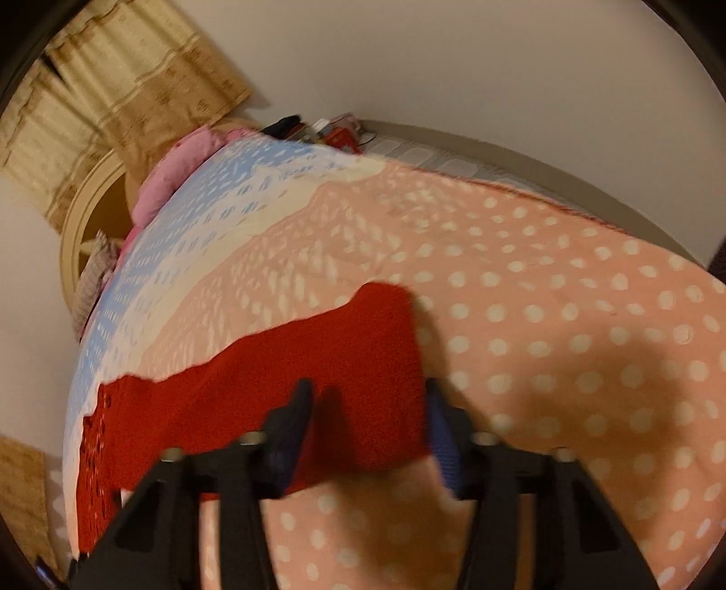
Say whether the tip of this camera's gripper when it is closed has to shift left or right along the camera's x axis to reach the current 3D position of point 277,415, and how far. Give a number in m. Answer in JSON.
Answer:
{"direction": "left", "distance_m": 0.033}

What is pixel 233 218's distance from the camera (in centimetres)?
35.1

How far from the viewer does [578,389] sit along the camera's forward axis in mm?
91

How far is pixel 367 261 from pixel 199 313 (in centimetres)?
18.7

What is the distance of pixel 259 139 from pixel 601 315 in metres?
0.876

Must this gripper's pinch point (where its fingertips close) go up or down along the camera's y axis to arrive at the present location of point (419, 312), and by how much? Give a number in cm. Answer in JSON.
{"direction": "up", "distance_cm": 3.7}

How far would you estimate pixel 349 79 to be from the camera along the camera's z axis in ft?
4.062

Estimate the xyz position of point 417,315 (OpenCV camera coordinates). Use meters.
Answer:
(0.028, 0.001, 0.150)

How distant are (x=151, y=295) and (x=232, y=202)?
0.707 ft

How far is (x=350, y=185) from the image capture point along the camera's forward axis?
0.897 ft

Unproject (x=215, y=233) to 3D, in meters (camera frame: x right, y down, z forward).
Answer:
(-0.217, -0.115, 0.352)

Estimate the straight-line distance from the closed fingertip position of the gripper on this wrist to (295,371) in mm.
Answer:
47

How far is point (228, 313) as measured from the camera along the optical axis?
8.97 inches

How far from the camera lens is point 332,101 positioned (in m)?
1.447

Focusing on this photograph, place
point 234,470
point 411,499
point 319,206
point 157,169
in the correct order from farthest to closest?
point 157,169 > point 319,206 > point 411,499 > point 234,470

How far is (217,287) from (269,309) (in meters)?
0.100

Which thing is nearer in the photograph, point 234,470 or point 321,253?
point 234,470

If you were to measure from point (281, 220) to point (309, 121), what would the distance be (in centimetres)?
168.6

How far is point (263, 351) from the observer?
17.4cm

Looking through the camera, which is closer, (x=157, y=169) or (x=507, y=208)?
(x=507, y=208)

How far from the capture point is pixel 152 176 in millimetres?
1019

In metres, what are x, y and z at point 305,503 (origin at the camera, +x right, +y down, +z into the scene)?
(-0.029, 0.093, 0.111)

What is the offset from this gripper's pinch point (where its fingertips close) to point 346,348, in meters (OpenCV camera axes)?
(-0.011, -0.018, 0.015)

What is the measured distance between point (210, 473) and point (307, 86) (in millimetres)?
1958

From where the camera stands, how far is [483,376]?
116 mm

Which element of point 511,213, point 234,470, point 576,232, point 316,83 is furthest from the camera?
point 316,83

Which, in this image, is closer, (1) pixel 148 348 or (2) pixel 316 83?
(1) pixel 148 348
